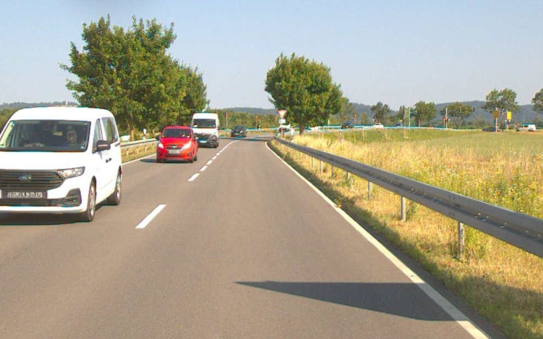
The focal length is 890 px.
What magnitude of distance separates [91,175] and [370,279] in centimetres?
689

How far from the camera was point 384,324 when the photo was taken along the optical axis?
715cm

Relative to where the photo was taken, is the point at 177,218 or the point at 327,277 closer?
the point at 327,277

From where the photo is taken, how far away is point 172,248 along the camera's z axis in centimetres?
1141

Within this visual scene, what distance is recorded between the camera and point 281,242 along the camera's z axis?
473 inches

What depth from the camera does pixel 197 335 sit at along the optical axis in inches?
261

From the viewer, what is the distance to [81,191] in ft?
47.9

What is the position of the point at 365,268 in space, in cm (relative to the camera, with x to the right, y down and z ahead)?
(105, 104, 998)

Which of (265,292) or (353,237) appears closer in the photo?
(265,292)

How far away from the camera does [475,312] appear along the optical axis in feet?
25.0

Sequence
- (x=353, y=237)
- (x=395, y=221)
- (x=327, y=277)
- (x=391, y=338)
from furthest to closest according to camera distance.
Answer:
(x=395, y=221) > (x=353, y=237) > (x=327, y=277) > (x=391, y=338)

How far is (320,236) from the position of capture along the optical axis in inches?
498

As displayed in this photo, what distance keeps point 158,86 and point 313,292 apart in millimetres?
60677

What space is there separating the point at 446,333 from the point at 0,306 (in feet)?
12.2

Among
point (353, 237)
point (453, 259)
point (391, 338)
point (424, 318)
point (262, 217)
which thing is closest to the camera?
point (391, 338)

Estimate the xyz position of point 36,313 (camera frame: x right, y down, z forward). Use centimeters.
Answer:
(-194, 113, 739)

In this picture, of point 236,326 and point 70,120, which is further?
point 70,120

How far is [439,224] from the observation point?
1448cm

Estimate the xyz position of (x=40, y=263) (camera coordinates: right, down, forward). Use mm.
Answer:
(-2606, 1009, 10075)

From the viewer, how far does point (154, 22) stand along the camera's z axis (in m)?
70.3

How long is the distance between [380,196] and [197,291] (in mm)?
12469

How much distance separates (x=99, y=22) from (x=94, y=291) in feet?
198

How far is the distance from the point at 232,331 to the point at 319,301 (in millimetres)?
1529
